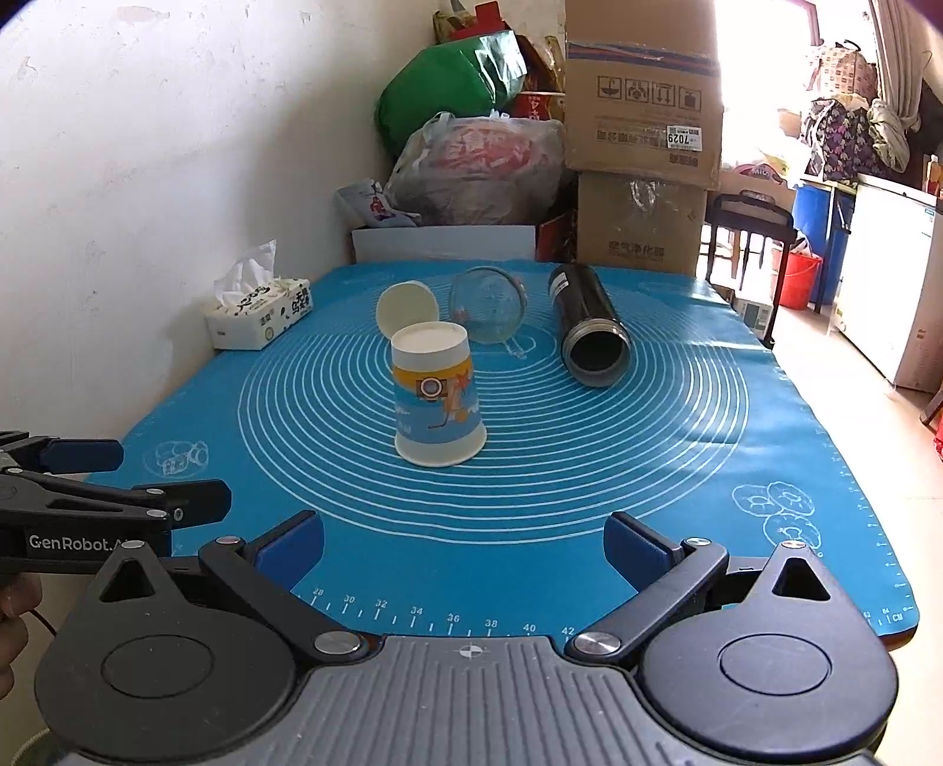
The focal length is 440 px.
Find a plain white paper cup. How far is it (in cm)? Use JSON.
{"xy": [407, 308], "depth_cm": 45.7}
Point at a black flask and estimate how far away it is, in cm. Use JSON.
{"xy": [590, 324], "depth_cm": 35.9}
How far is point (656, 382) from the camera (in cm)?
39.2
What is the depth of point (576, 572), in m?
0.23
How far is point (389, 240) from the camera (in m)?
0.78
